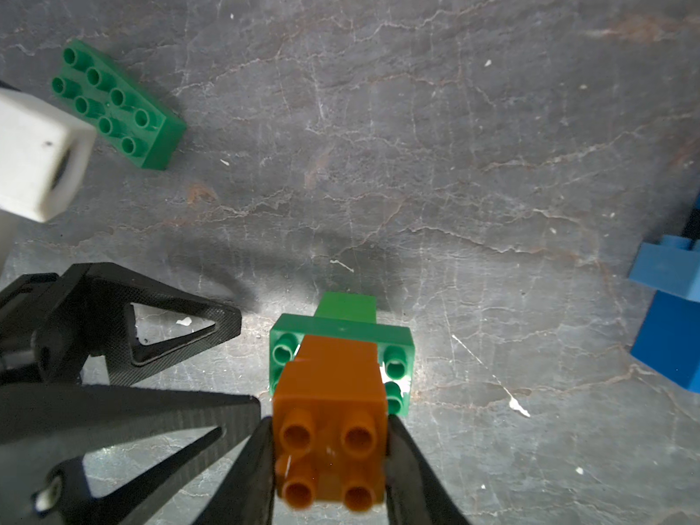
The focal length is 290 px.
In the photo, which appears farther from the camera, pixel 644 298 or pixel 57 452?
pixel 644 298

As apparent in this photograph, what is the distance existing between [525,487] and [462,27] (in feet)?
0.843

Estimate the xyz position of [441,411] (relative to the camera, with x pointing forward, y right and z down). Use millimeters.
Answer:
(194, 58, 89)

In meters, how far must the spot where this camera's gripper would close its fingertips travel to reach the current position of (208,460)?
0.055

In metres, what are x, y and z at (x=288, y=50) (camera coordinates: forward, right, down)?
(0.157, -0.034, -0.108)

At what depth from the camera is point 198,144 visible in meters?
0.171

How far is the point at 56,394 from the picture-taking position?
7.8 cm

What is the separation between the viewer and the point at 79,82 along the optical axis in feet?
0.496

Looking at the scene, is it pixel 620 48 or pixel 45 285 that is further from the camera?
pixel 620 48

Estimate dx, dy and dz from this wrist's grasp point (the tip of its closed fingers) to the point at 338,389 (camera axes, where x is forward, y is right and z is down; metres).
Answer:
(-0.009, 0.002, -0.016)

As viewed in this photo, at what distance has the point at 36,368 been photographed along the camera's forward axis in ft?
0.313

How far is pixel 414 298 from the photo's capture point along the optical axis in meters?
0.180

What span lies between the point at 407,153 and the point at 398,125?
0.015 metres

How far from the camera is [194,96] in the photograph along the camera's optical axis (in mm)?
165

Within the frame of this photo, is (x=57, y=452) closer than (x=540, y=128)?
Yes

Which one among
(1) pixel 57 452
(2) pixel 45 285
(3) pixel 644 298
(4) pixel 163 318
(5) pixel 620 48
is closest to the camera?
(1) pixel 57 452

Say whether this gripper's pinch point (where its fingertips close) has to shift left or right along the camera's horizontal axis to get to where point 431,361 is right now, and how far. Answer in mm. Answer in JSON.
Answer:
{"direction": "right", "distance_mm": 56}

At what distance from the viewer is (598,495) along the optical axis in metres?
0.196

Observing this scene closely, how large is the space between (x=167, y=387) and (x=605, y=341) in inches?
11.14

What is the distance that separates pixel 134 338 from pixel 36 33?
18.4 centimetres

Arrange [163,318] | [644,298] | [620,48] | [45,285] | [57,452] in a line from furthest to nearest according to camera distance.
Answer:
[163,318] > [644,298] > [620,48] > [45,285] > [57,452]

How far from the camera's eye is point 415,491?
6.6 centimetres

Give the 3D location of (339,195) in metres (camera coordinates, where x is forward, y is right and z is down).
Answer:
(0.171, -0.007, -0.036)

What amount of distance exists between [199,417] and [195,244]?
11.4 centimetres

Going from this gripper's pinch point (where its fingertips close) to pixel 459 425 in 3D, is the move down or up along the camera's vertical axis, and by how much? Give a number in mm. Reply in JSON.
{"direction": "down", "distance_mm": 48}

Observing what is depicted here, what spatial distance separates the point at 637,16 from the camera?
0.475 ft

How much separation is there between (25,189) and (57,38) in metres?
0.161
